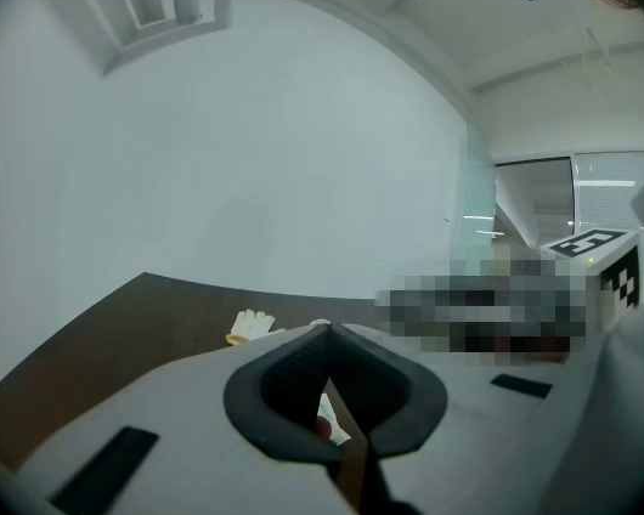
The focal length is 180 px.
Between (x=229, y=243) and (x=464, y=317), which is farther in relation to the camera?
(x=229, y=243)

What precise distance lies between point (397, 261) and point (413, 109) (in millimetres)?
1159

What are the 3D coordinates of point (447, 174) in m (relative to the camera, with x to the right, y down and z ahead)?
(1.073, -0.692, 1.271)

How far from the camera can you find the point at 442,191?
1.265 m

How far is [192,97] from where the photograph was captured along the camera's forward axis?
0.551 m

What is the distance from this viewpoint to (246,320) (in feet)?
1.803

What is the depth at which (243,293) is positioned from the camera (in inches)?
29.92

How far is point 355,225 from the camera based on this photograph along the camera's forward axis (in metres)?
0.983

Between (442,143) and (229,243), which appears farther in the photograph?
(442,143)

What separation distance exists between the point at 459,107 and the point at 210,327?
9.987 ft

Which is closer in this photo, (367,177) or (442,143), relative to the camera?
(367,177)

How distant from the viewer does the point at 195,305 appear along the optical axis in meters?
0.546

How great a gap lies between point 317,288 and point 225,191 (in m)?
0.640

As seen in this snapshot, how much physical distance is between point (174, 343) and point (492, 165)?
308.3cm

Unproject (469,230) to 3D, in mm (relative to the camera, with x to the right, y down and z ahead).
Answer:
(1479, -244, 1518)

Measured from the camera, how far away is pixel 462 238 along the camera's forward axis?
1.479 metres

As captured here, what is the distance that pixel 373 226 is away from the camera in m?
1.034

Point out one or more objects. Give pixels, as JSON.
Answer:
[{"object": "pack", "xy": [335, 433]}]
